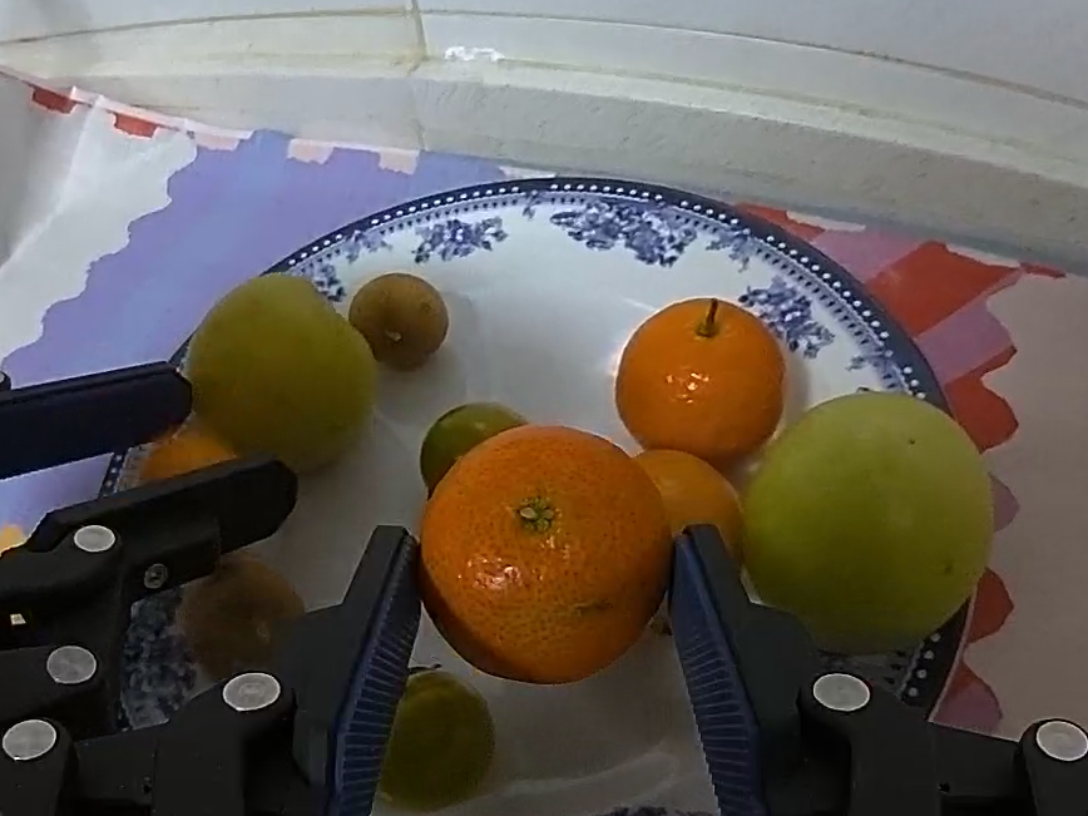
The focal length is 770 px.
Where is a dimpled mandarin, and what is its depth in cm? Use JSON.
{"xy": [547, 552], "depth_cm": 10.6}
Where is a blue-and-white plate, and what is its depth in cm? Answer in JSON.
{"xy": [832, 302], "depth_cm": 20.2}
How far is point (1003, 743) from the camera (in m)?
0.068
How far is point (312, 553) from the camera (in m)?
0.177
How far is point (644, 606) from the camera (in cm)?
11.1
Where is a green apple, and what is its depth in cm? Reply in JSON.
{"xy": [870, 519], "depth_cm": 11.9}
